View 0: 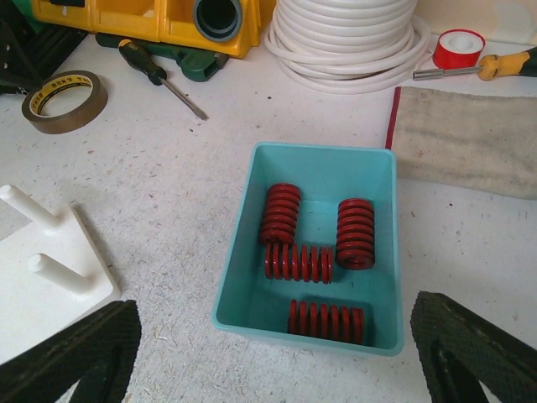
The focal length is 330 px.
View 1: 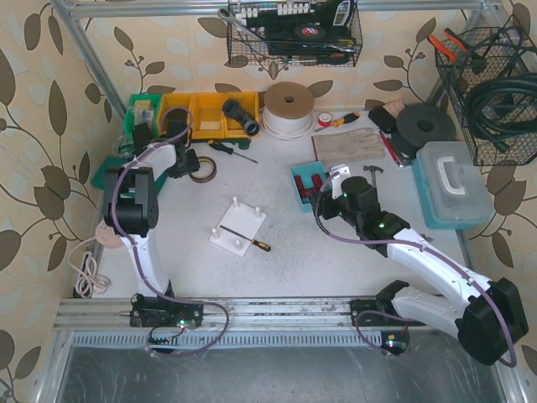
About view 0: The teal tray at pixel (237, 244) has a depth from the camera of 22 cm.
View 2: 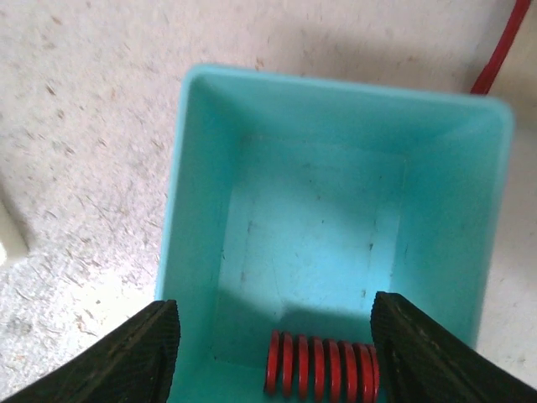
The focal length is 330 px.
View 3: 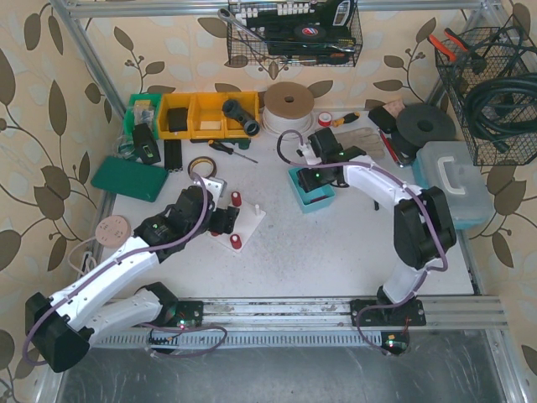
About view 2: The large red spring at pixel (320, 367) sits 15 cm from the camera.
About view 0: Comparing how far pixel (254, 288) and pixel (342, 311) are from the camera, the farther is pixel (254, 288).
